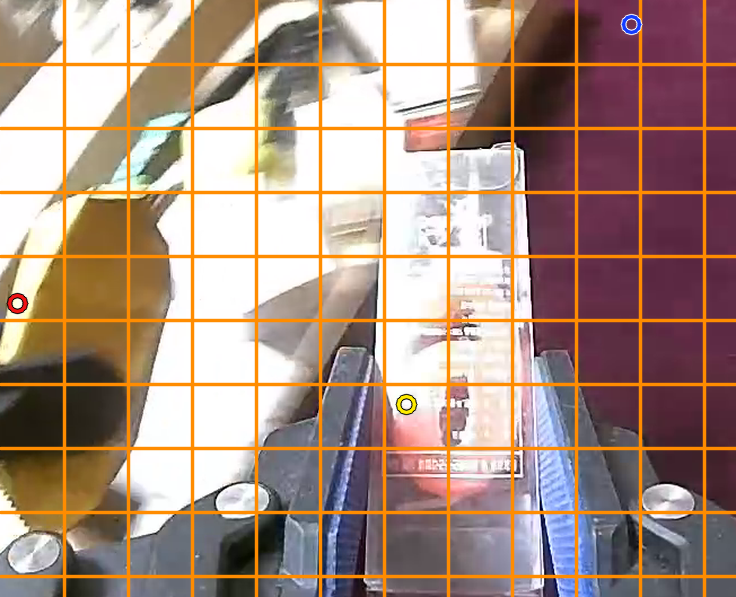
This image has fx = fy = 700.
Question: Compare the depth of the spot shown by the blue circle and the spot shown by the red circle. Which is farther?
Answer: That would be the spot shown by the blue circle.

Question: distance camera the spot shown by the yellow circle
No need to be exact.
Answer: Approximately 121 millimetres.

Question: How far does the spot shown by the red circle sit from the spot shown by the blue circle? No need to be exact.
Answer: Around 260 millimetres, point to point.

